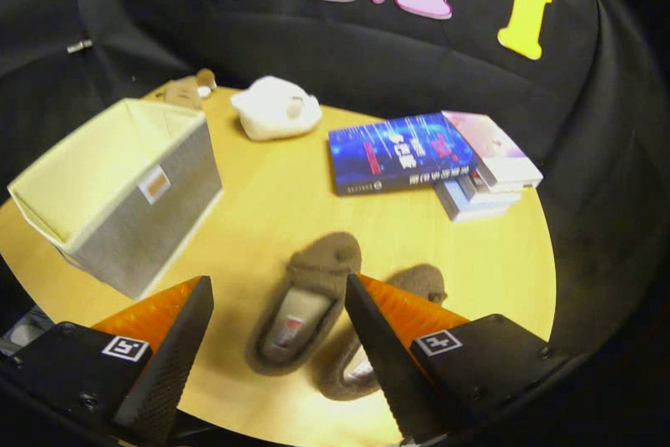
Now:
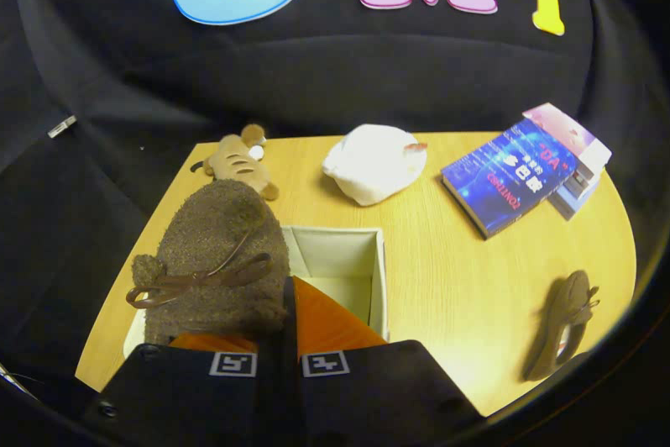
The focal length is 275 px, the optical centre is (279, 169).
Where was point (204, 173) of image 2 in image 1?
[162, 98]
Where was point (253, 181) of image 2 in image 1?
[182, 104]
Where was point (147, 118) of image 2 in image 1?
[141, 58]
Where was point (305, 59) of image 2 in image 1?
[263, 31]
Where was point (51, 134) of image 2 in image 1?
[69, 50]
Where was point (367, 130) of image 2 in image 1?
[269, 81]
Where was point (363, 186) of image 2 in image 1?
[252, 123]
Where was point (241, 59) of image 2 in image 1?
[217, 24]
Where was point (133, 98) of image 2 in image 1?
[136, 41]
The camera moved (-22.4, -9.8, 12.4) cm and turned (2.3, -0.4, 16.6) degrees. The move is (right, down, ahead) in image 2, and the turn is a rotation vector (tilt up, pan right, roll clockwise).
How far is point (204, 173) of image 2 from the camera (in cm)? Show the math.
Same point in image 1: (162, 98)
Lens distortion: too large to triangulate
Depth by eye: about 66.4 cm
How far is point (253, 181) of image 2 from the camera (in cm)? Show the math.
Same point in image 1: (182, 104)
Lens distortion: too large to triangulate
Depth by eye: about 52.0 cm
